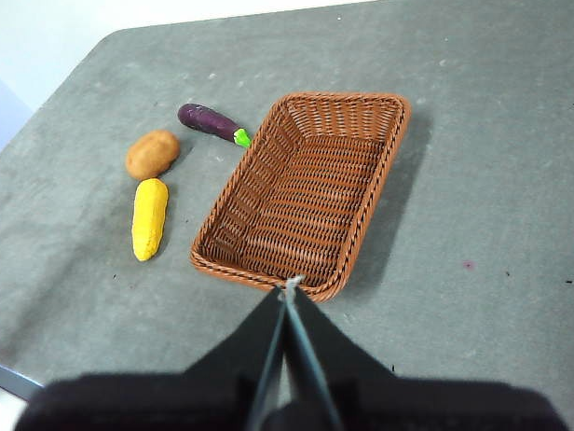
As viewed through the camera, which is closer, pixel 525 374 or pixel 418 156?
pixel 525 374

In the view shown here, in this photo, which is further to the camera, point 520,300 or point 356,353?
point 520,300

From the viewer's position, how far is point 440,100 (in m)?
0.576

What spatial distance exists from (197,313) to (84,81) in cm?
69.2

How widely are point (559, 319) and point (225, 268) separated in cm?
32.4

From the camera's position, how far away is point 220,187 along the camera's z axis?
62.1cm

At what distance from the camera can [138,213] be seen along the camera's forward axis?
583mm

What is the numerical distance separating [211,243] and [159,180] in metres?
0.184

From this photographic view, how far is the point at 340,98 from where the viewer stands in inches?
21.37

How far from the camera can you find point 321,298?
1.352 ft

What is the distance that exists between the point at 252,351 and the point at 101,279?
22.19 inches

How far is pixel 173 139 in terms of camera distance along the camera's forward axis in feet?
2.170

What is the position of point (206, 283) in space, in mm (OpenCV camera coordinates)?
(-102, 85, 531)

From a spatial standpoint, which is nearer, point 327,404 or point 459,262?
point 327,404

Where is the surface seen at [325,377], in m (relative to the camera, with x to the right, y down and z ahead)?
(0.007, 0.030, 0.079)

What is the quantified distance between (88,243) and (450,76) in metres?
0.582

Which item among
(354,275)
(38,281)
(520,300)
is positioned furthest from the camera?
(38,281)

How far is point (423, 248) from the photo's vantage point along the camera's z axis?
46.1 cm

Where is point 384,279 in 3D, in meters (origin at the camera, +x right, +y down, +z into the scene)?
(0.106, 0.069, 0.456)

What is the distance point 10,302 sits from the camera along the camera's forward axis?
0.616m

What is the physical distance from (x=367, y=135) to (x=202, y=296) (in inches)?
11.77

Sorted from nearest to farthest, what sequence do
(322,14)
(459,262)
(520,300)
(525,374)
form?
(525,374) < (520,300) < (459,262) < (322,14)

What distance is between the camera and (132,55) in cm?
94.1
